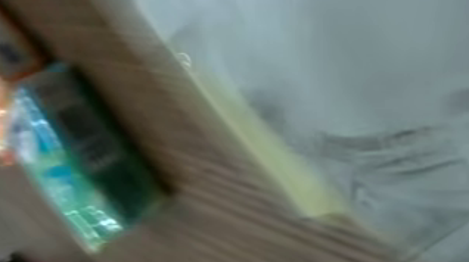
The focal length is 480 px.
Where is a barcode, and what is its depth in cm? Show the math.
Position in the image: (95, 143)
Opposite edges: (67, 108), (107, 164)
Size in the image = sqrt((107 - 67)^2 + (164 - 108)^2) = 69 px
Actual size ≈ 2.8 cm
Distance = focal length * actual size / size in the image = 480 * 2.8 / 69 = 19.5 cm
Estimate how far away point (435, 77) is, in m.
0.10
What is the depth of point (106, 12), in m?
0.17
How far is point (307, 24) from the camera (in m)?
0.12
